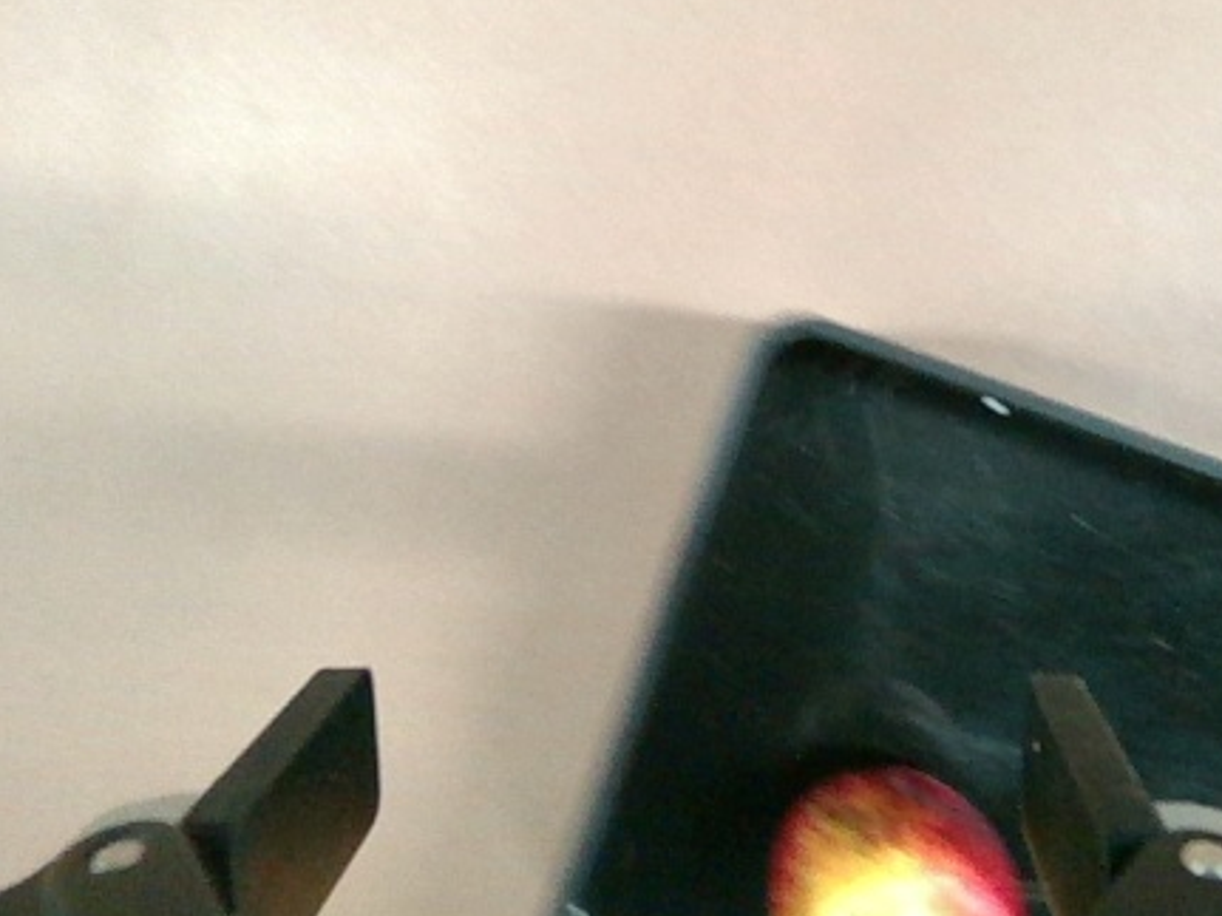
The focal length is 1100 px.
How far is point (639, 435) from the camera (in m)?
0.350
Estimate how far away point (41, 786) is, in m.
0.360
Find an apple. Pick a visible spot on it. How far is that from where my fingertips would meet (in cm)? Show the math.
Where the fingertips would meet: at (699, 734), depth: about 16.4 cm
Apple: at (894, 889), depth: about 29.5 cm
Ahead = object depth - fingertip depth = 29.5 - 16.4 = 13.1 cm
Right of the fingertips: about 4.4 cm
Down from the fingertips: about 9.2 cm
Distance = sqrt(ahead^2 + right^2 + down^2) = sqrt(13.1^2 + 4.4^2 + 9.2^2) = 16.6 cm
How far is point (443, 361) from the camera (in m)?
0.349
